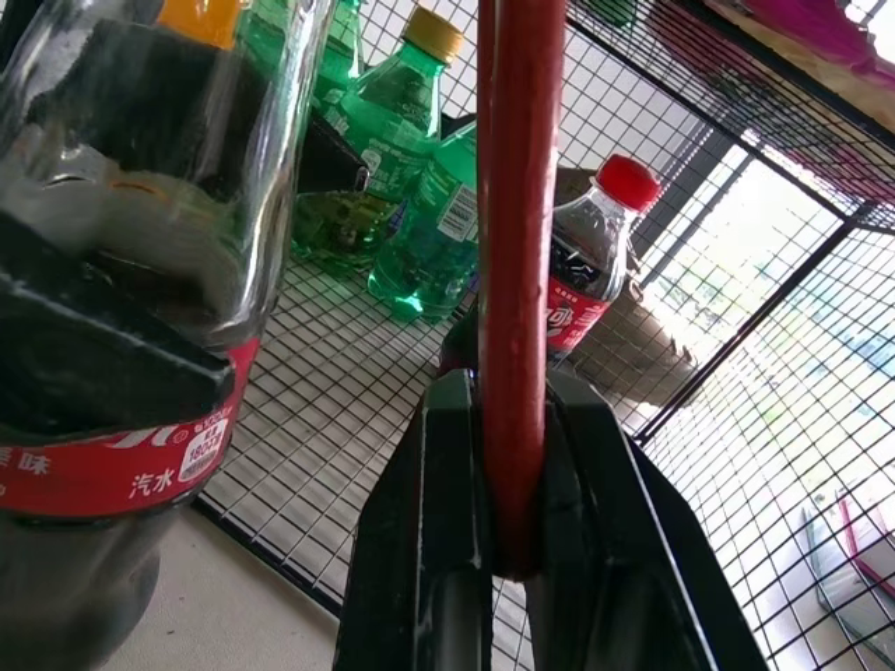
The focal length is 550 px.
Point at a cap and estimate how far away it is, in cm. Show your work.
Position in the image: (623, 178)
Endpoints: (603, 165), (654, 199)
Apparent size = √((654 - 603)² + (199 - 165)²) = 61 px
Actual size ≈ 2.8 cm
Depth = focal length × actual size / apparent size = 550 × 2.8 / 61 = 25.2 cm
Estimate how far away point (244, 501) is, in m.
0.192
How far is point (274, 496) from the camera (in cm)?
20.0
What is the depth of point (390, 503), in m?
0.064
